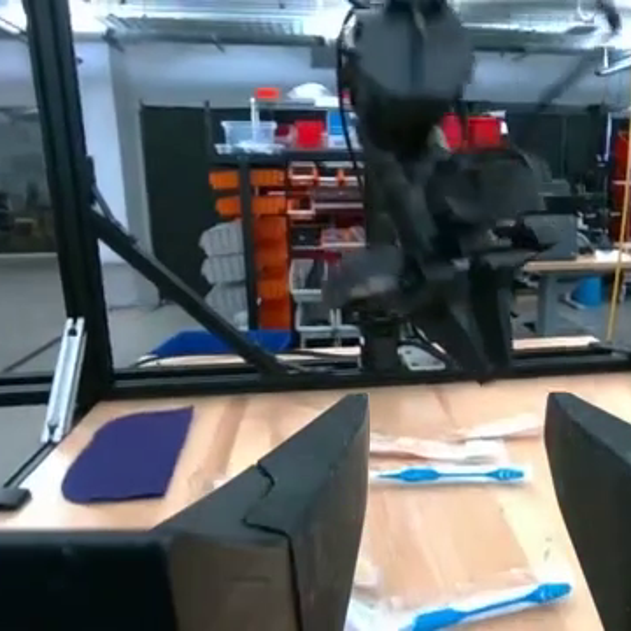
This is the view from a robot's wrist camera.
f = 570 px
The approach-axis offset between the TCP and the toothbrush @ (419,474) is 34 centimeters.
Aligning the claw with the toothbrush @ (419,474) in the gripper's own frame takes 1 centimeter right and 26 centimeters down.
